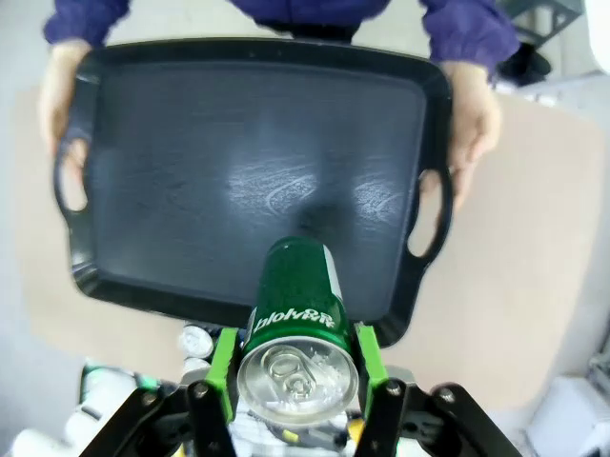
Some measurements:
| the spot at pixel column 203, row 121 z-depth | 334 millimetres |
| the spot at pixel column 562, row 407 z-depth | 1406 millimetres |
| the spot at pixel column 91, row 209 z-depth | 367 millimetres |
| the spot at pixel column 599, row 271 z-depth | 1377 millimetres |
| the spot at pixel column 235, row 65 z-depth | 317 millimetres |
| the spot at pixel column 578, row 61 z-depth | 1135 millimetres |
